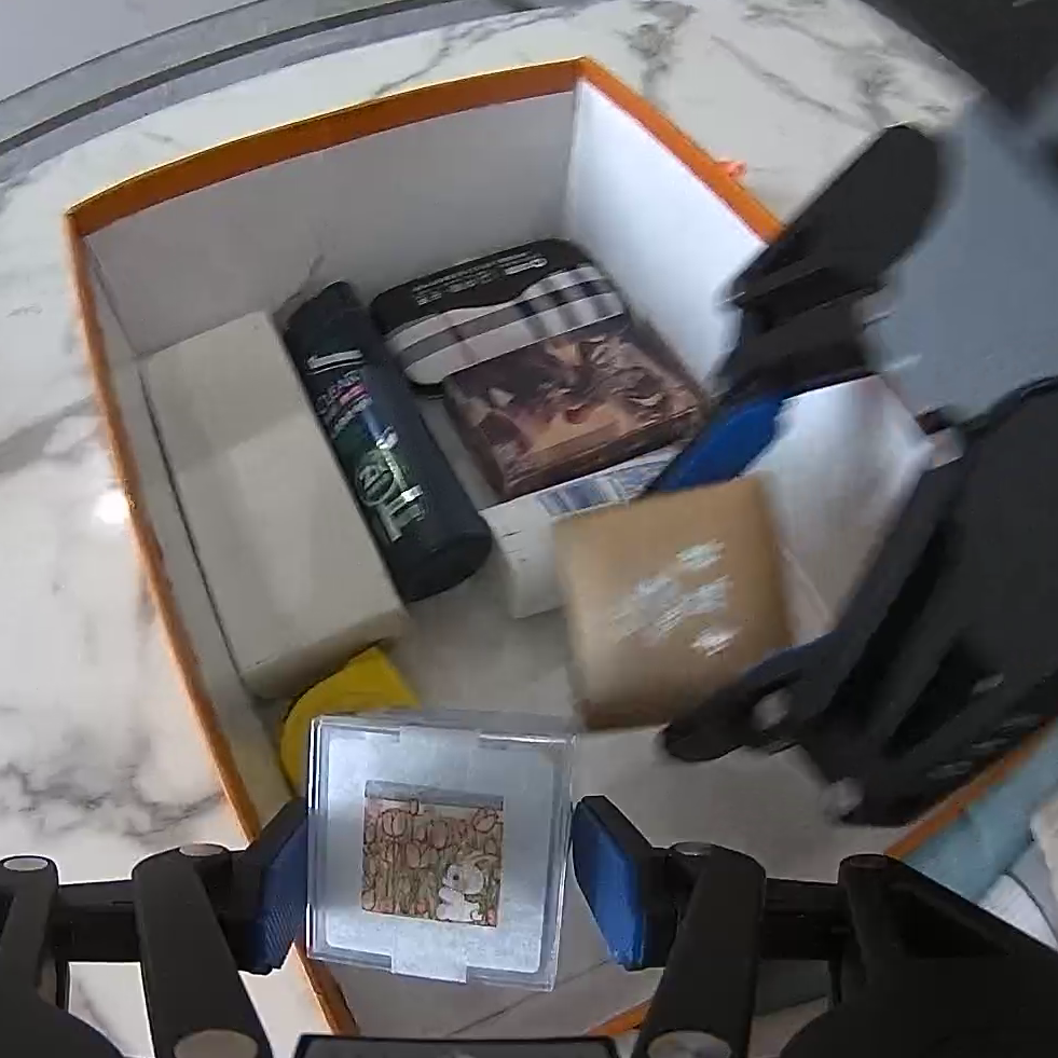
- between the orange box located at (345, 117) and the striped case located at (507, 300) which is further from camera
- The striped case.
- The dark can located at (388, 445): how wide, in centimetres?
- Something like 4 cm.
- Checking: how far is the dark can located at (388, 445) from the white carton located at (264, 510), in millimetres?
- Around 49 mm, point to point.
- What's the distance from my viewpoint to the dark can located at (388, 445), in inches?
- Around 11 in.
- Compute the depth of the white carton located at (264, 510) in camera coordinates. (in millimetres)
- Roughly 275 mm from the viewpoint.
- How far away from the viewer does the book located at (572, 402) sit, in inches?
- Estimated at 12 in.
